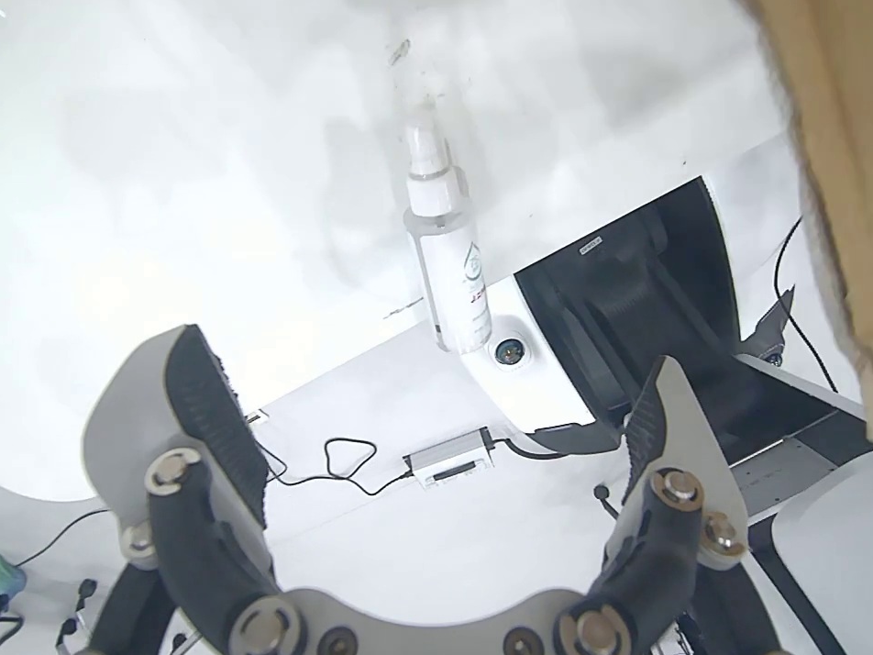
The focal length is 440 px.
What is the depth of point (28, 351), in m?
0.26
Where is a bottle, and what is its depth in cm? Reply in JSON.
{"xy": [437, 219], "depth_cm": 23.1}
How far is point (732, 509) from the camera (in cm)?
8.6
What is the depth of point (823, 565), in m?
0.32
